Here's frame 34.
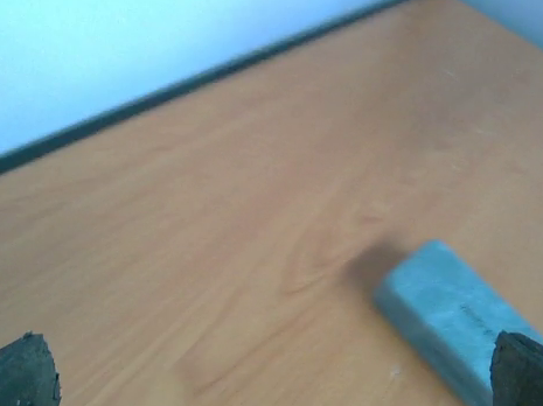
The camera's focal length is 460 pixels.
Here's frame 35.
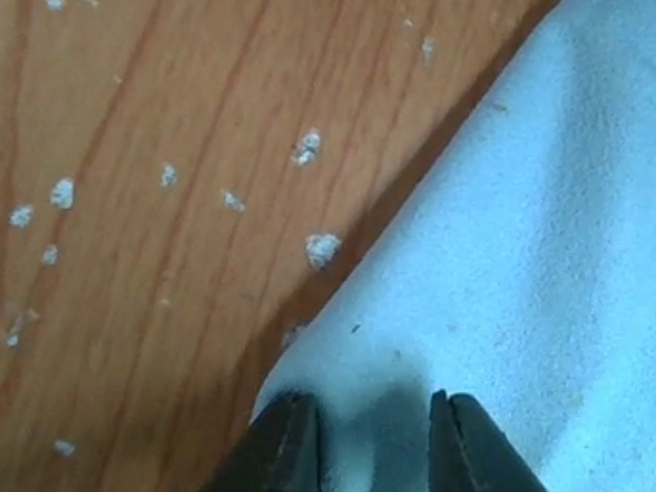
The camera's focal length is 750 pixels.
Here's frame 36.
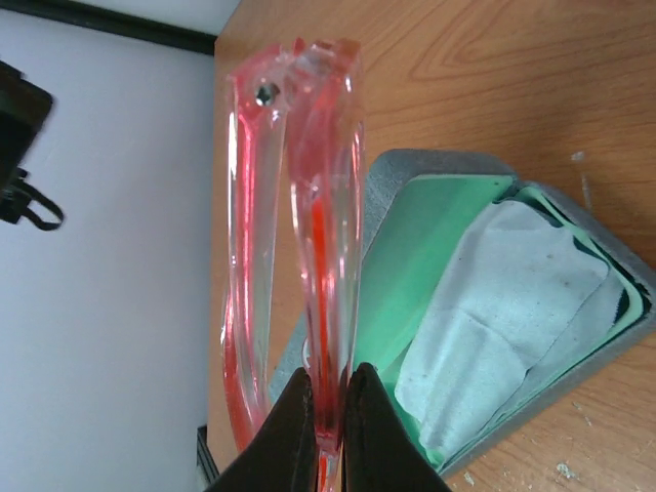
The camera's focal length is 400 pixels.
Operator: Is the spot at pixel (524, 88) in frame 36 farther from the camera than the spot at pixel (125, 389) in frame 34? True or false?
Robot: False
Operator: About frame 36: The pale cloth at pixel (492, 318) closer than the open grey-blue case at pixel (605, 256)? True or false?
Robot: False
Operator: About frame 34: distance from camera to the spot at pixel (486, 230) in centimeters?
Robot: ~40.6 cm
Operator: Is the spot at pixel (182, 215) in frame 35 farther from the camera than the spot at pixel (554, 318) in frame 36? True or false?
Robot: False
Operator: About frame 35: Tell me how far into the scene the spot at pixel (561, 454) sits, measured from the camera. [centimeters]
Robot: ~10.8 cm
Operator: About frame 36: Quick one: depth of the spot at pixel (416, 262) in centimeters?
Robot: ~17.6 cm
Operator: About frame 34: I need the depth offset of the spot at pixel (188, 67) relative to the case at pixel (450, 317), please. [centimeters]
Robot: ~15.1 cm
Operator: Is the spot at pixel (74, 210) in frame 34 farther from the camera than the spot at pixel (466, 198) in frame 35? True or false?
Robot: True
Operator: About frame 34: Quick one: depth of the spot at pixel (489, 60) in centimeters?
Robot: ~61.0 cm
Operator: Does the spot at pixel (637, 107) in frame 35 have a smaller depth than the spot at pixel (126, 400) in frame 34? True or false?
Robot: True
